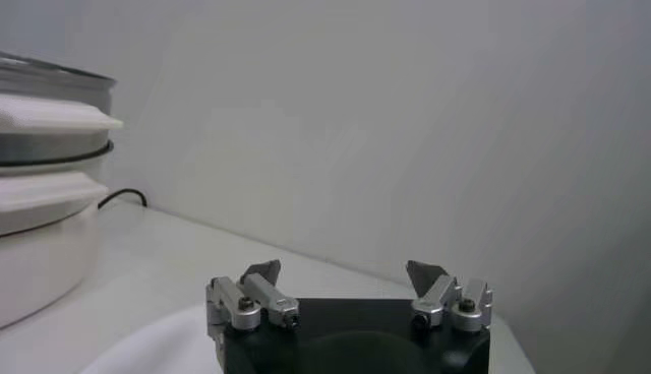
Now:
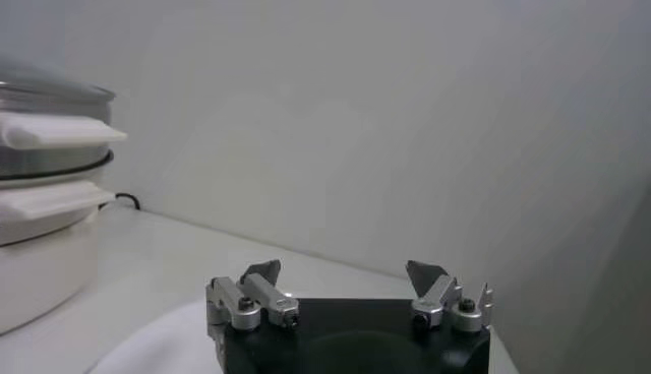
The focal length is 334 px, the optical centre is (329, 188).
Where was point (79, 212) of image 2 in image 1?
[71, 206]
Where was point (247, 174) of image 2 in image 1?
[254, 171]
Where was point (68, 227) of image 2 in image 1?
[61, 220]
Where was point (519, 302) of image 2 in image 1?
[542, 315]
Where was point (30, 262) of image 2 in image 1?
[14, 258]
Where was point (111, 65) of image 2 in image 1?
[118, 57]
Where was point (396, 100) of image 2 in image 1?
[413, 95]
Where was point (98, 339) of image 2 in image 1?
[86, 343]
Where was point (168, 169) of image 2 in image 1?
[173, 164]
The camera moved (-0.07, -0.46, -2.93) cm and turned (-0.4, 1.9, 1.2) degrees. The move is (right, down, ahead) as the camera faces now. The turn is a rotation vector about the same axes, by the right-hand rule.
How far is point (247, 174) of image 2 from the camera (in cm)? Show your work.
In image 1: (254, 171)
Lens distortion: small
Corrected for the turn = (254, 171) rotated by (0.4, -1.9, -1.2) degrees = (242, 170)
Parallax in x = 242 - 247 = -5 px, too small to triangulate
Estimated depth ≈ 58.5 cm
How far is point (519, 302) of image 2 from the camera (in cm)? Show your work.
In image 1: (542, 315)
Lens distortion: small
Corrected for the turn = (542, 315) rotated by (0.4, -1.9, -1.2) degrees = (529, 306)
Parallax in x = 529 - 519 = 10 px
Pixels from centre = 529 - 329 = 200 px
Depth = (focal length · move right - pixels from centre · move ahead) / parallax = (334 · (-0.07) - 200 · (-2.93)) / 10 = (-23.38 - (-586)) / 10 = 562.62 / 10 = 56.3 cm
